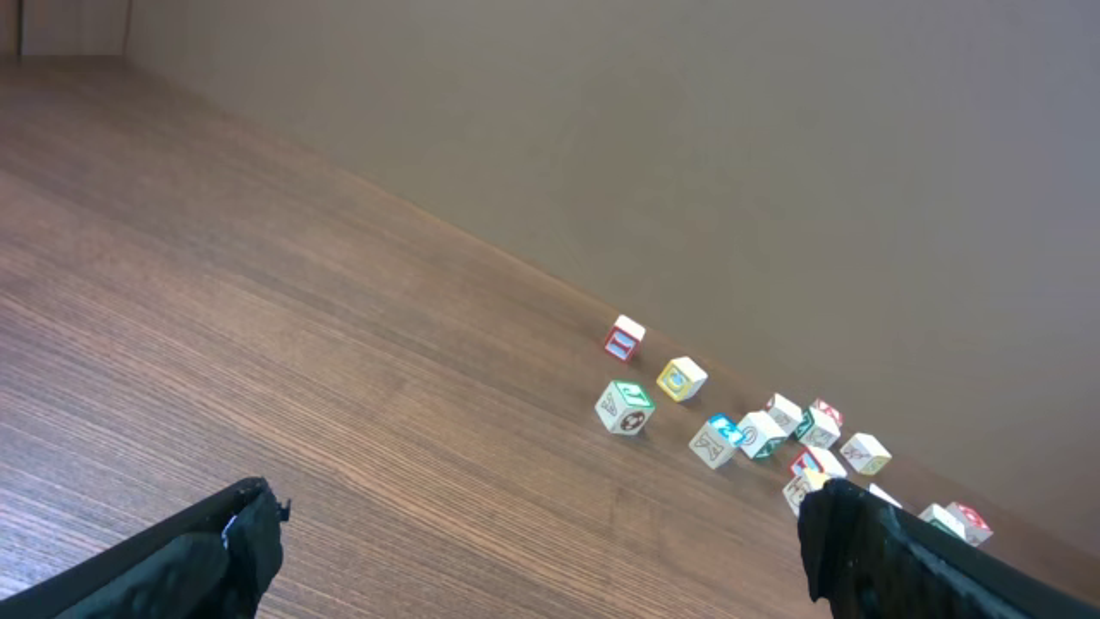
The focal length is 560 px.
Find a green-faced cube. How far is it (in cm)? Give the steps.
Location: (624, 406)
Endpoints: (609, 430), (638, 386)
Apparent size = √((638 - 609)² + (430 - 386)²) = 53 px
Physical size ≈ 4.2 cm
Distance = focal length · physical size / apparent size = 560 · 4.2 / 53 = 44.4 cm
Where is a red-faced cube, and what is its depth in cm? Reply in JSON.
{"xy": [628, 332], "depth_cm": 53.2}
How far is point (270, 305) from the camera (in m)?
0.378
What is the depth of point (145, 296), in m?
0.333
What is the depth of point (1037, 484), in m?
0.653
